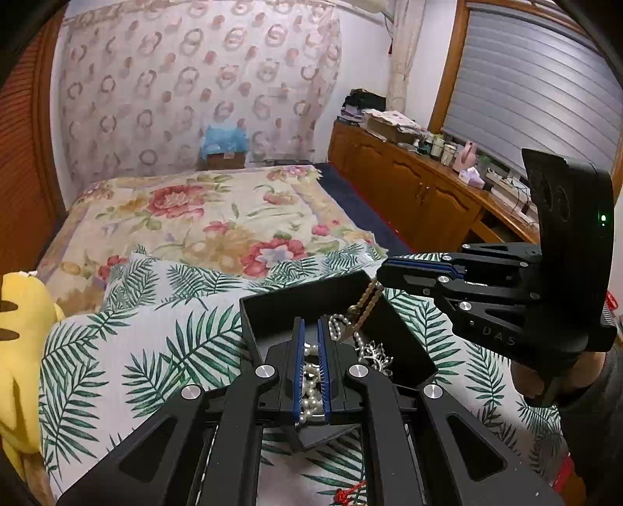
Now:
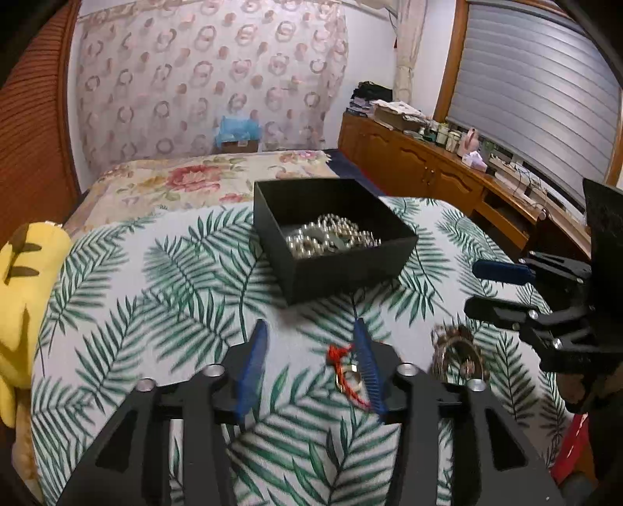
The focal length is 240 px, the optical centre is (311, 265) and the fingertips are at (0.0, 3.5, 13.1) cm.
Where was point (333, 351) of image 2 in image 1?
[341, 494]
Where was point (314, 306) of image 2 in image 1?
[319, 448]
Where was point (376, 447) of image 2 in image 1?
out of view
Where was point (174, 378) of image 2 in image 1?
out of view
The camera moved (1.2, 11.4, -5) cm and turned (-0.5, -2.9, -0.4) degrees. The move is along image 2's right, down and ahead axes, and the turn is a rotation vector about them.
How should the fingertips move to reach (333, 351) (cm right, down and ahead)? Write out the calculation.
In image 1: (341, 494)
Lens distortion: too large to triangulate
Estimated depth: about 17.0 cm
Right of the camera: about 1.6 cm
Down from the camera: about 6.4 cm
Offset = (right, down, depth) - fingertips = (1.6, 6.4, 17.0) - (0.0, 3.5, 13.1) = (1.6, 2.9, 3.9) cm
Between the fingers? no
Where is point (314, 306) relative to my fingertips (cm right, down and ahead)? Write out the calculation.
In image 1: (319, 448)
Lens distortion: too large to triangulate
Estimated depth: about 20.6 cm
Right of the camera = (x - centre x) * depth / focal length = (314 - 311) * 20.6 / 240 = 0.3 cm
Down from the camera = (y - centre y) * depth / focal length = (306 - 265) * 20.6 / 240 = 3.5 cm
Offset = (right, down, depth) - fingertips = (0.3, 3.5, 20.6) - (0.0, 3.5, 13.1) = (0.3, 0.0, 7.5) cm
Between the fingers? no
